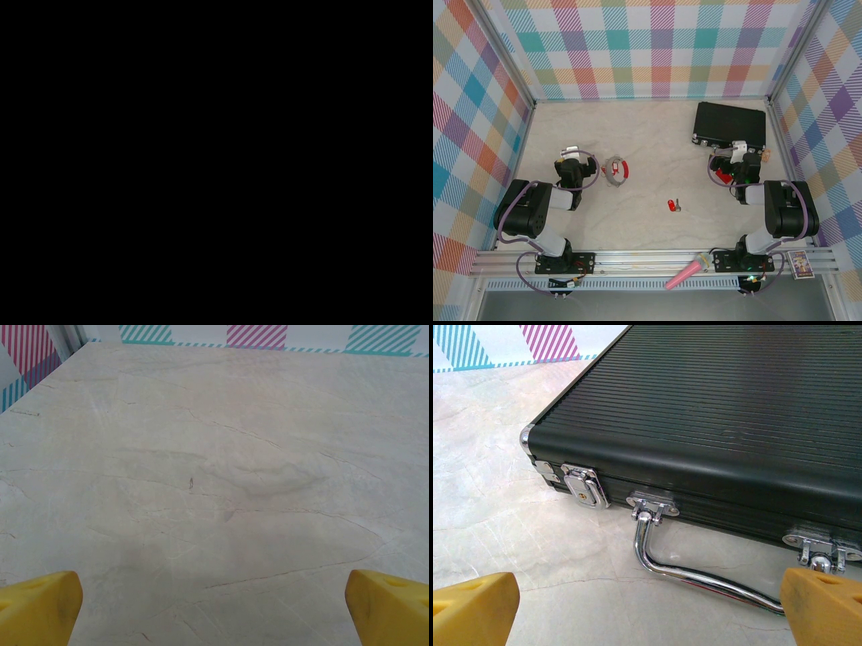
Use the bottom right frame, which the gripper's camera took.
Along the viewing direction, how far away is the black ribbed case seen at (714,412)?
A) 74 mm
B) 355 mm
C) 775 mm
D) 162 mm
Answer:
D
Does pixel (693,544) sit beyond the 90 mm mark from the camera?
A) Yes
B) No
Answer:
A
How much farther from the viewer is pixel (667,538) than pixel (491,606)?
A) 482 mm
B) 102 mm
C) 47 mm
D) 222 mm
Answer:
B
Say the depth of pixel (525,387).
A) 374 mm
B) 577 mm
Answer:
A
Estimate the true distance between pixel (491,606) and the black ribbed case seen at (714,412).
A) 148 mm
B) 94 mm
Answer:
A
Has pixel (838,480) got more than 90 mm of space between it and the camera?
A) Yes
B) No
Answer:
A
